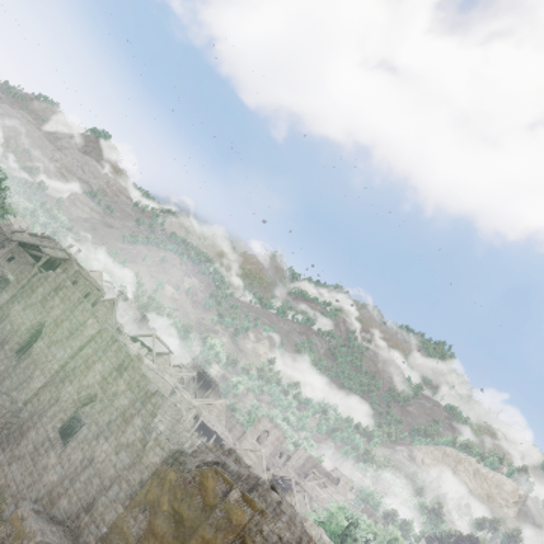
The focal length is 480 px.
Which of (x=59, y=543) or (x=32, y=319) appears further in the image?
(x=32, y=319)

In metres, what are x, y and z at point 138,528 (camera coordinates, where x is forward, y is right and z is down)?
(21.97, -6.07, 11.19)

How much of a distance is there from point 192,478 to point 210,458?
396cm

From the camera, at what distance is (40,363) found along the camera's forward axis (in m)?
30.0

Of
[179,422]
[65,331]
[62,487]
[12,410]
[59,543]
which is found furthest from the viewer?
[179,422]

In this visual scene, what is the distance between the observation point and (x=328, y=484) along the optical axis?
7573cm

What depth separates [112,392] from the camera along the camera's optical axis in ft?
88.0

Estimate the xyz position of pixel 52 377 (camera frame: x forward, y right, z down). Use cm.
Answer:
(2870, -1346, 628)

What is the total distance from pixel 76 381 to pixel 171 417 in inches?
1078

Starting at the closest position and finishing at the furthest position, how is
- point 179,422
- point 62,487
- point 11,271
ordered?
point 62,487 → point 11,271 → point 179,422

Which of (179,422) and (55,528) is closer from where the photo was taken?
(55,528)

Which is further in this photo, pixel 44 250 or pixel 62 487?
pixel 44 250

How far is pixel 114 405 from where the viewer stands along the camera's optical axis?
86.1ft

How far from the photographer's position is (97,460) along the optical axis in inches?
969

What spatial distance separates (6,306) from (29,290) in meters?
2.03

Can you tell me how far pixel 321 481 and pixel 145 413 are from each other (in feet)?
186

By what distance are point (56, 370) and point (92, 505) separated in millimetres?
8667

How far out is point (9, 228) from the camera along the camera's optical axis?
172ft

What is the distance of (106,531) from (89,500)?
190 centimetres

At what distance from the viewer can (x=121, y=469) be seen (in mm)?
23871

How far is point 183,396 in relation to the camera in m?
76.8

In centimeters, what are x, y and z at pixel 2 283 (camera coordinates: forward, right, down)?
(3831, -2262, 91)

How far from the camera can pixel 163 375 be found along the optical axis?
67461mm
